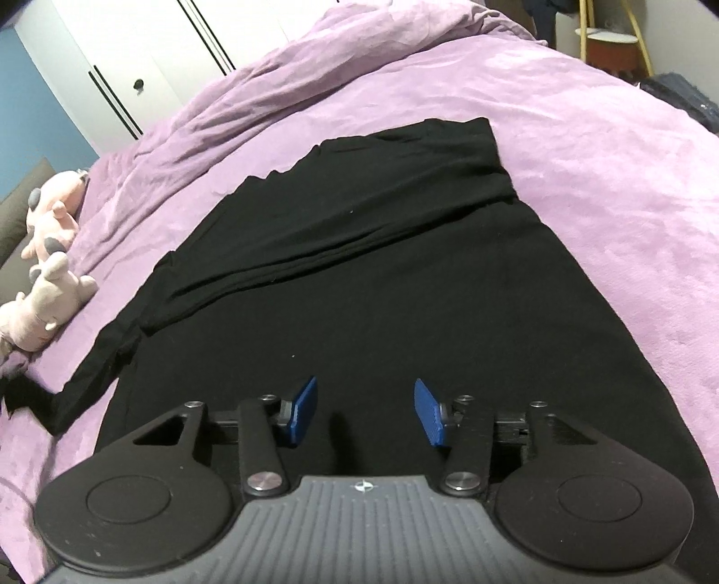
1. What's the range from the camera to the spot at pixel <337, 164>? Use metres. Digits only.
0.359
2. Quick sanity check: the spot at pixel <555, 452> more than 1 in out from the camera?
Yes
